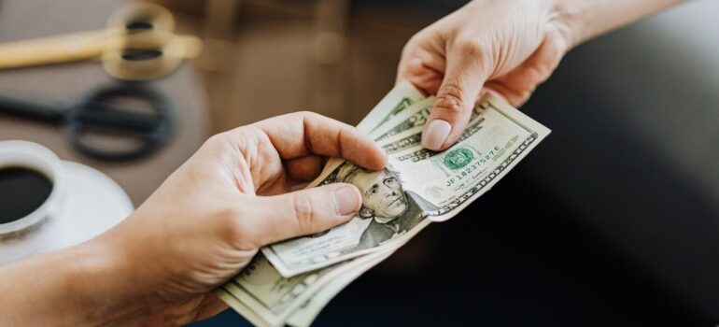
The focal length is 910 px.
Of the us dollar bill at (414, 187) and the spot at (56, 12), which lies nearer to the camera? Reply in plain English.
Answer:
Should be the us dollar bill at (414, 187).
How far back from the lens is the spot at (202, 172)? Reply in plain English.
Answer:
Its depth is about 40.4cm.
Which is at a greater distance from the camera, the spot at (342, 266) or the spot at (613, 203)? Reply in plain English.
Answer:
The spot at (613, 203) is the more distant one.
How distant is the us dollar bill at (414, 187) from the spot at (613, 203)? Reply in plain English.
Answer:
18.4cm or so.
